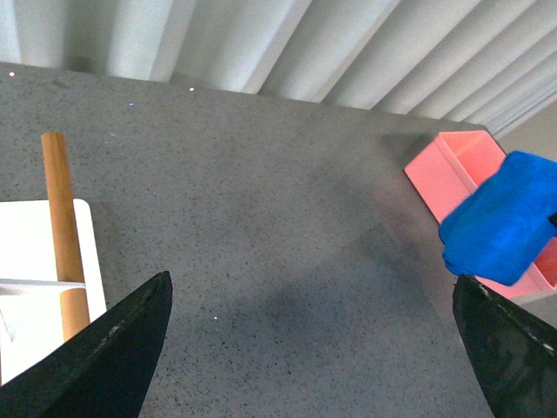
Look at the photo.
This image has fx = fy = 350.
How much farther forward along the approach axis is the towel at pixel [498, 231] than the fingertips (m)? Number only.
0.234

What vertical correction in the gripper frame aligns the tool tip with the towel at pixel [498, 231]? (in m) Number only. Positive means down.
0.132

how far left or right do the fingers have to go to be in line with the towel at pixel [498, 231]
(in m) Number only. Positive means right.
0.228

